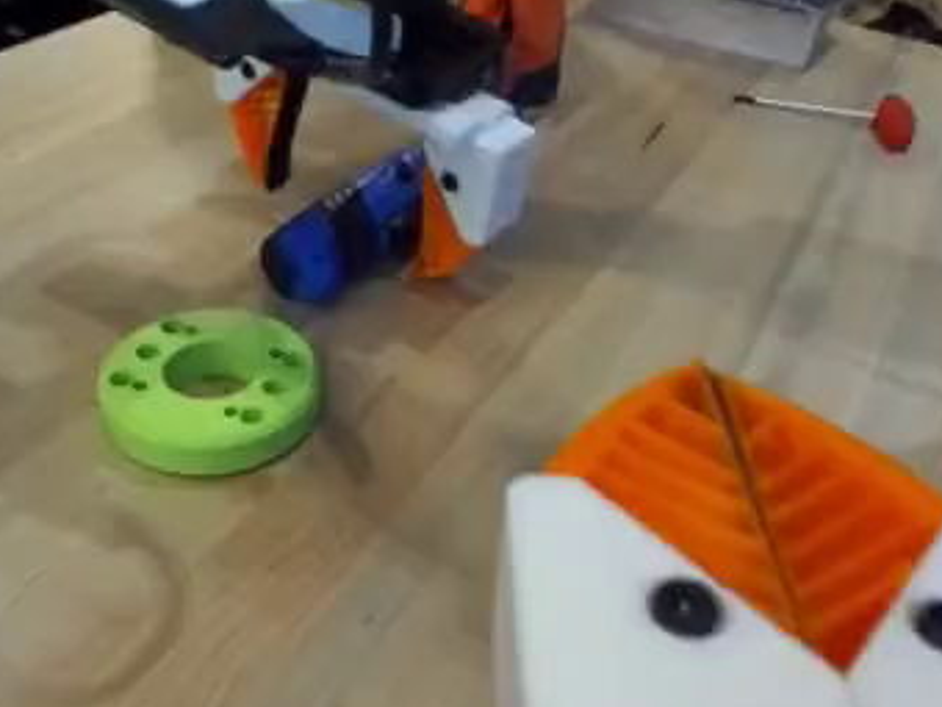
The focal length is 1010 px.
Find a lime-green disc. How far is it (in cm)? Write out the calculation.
Pixel: (211, 372)
Edges: (98, 393), (320, 393)
Apparent size = 320 - 98 = 222 px
Real size ≈ 8.6 cm
Depth = focal length * real size / apparent size = 1010 * 8.6 / 222 = 39.1 cm
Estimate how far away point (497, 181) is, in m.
0.44
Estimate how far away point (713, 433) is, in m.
0.15
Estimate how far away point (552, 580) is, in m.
0.12
